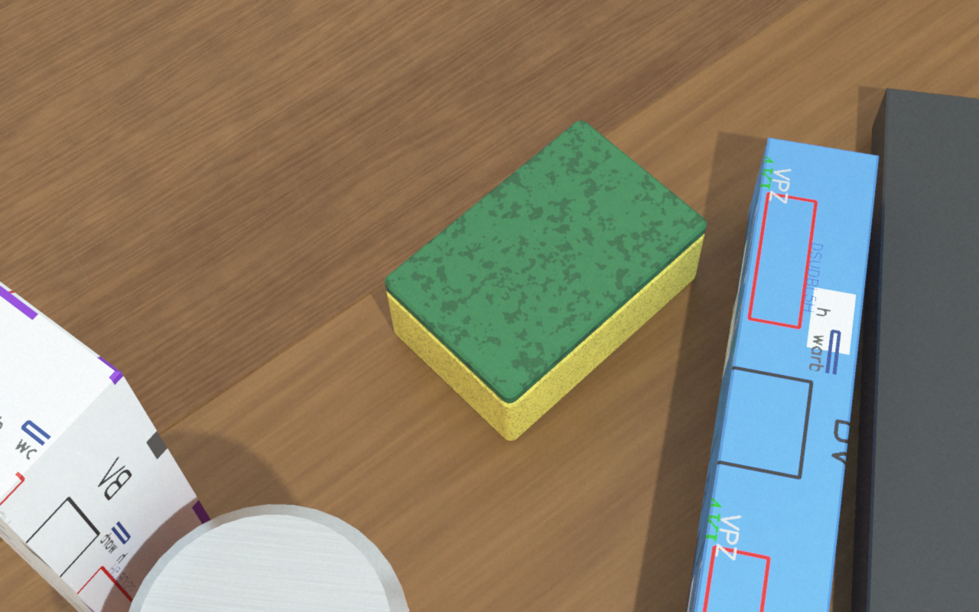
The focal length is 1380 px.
Input: Tell me the distance from the viewpoint to the sponge at (544, 277).
Output: 447mm
Input: Is the spot at (420, 240) or the spot at (678, 453) the nearer one?
Output: the spot at (678, 453)
Input: How far off is the spot at (751, 242) from the sponge at (544, 277)?
Output: 67mm
Input: dist the spot at (962, 447) to the spot at (37, 275)?
Output: 1182mm
Input: Which of the spot at (37, 275) and the spot at (751, 242) is at the front, depth-wise?
Output: the spot at (751, 242)
Input: The spot at (658, 241) — depth?
Output: 453mm
